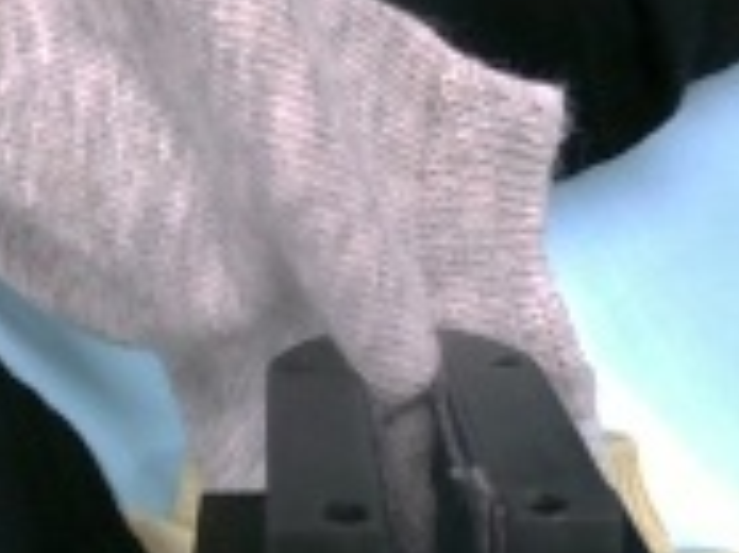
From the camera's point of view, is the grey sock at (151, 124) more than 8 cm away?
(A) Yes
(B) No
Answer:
A
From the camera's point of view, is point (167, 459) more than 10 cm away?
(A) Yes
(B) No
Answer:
A
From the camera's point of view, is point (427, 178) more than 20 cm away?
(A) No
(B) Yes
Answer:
A
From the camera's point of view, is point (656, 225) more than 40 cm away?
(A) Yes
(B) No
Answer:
B
